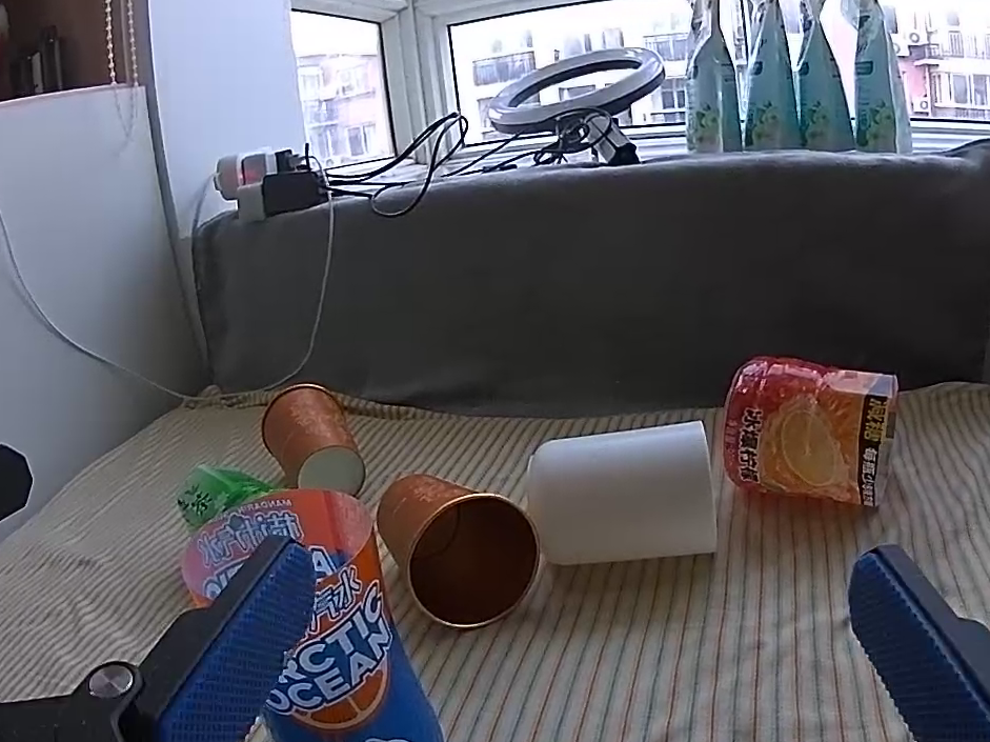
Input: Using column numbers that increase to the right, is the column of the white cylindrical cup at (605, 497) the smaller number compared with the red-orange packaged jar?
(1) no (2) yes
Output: (2)
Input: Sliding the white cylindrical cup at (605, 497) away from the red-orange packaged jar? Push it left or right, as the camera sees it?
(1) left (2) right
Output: (1)
